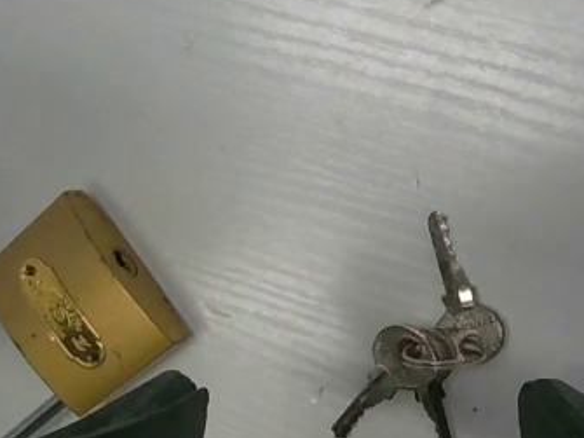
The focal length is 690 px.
Turned upside down by a half turn, would the image show the padlock in its right half?
1) no 2) yes
2
On a mirror-reversed display of this view, which side of the padlock would the silver key seen at [473, 325] show up on, right or left?
1) left 2) right
1
